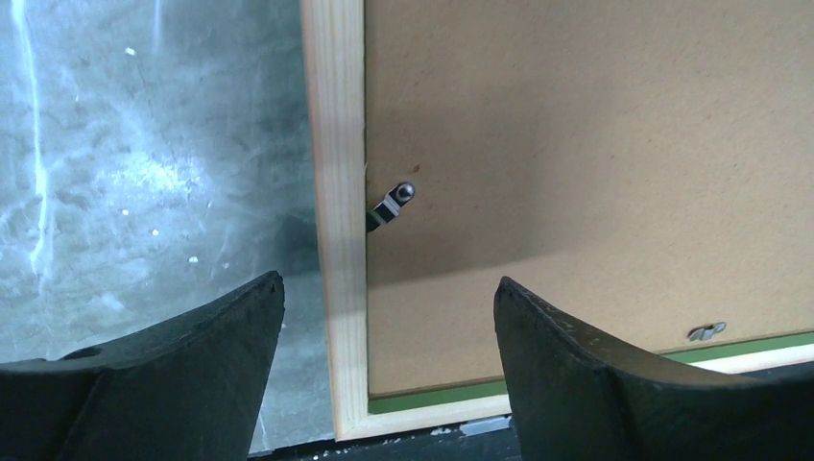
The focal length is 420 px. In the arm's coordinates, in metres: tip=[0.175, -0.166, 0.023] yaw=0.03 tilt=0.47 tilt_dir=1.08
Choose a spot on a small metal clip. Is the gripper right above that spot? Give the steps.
Small metal clip: pixel (399, 196)
Going straight down, the gripper lands at: (383, 266)
Offset right in the image ≈ 0.006 m
Offset up in the image ≈ 0.029 m
Image right, in the arm's axes = (cos(yaw), sin(yaw)) = (cos(0.03), sin(0.03)) = (1.000, 0.030)
Image up, in the arm's axes = (-sin(yaw), cos(yaw)) = (-0.030, 1.000)
Move = offset right × image right + offset up × image up = 0.006 × (1.000, 0.030) + 0.029 × (-0.030, 1.000) = (0.005, 0.029) m
Target = tip + move = (0.175, -0.166) + (0.005, 0.029) = (0.180, -0.137) m
Distance to move = √(0.005² + 0.029²) = 0.029 m
Lined up (within 0.02 m)? 0.029 ≥ 0.02, so no
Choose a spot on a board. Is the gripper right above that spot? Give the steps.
Board: pixel (591, 125)
Going straight down, the gripper lands at: (383, 266)
Offset right in the image ≈ 0.079 m
Offset up in the image ≈ 0.051 m
Image right, in the arm's axes = (cos(yaw), sin(yaw)) = (cos(0.03), sin(0.03)) = (1.000, 0.030)
Image up, in the arm's axes = (-sin(yaw), cos(yaw)) = (-0.030, 1.000)
Move = offset right × image right + offset up × image up = 0.079 × (1.000, 0.030) + 0.051 × (-0.030, 1.000) = (0.077, 0.053) m
Target = tip + move = (0.175, -0.166) + (0.077, 0.053) = (0.252, -0.113) m
Distance to move = √(0.077² + 0.053²) = 0.093 m
Lined up (within 0.02 m)? 0.093 ≥ 0.02, so no
